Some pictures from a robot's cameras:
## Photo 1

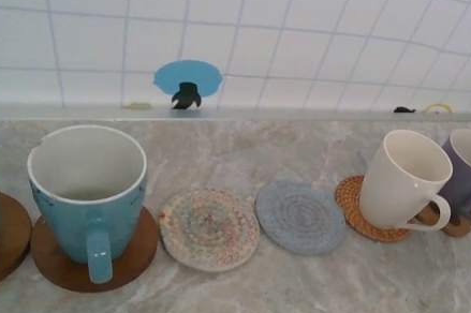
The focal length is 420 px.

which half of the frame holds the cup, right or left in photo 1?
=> right
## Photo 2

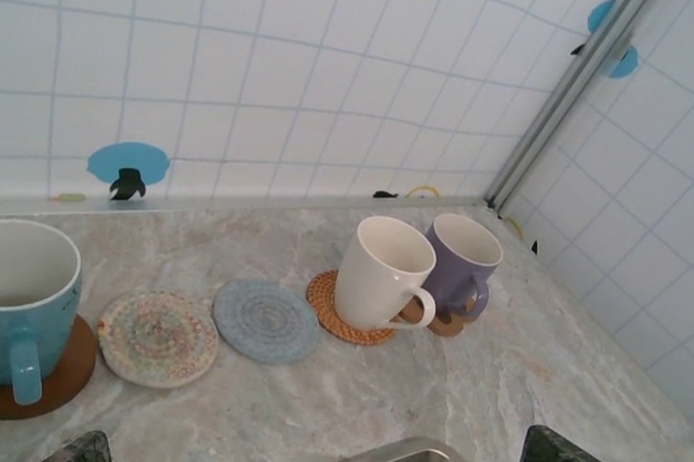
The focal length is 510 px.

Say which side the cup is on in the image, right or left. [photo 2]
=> left
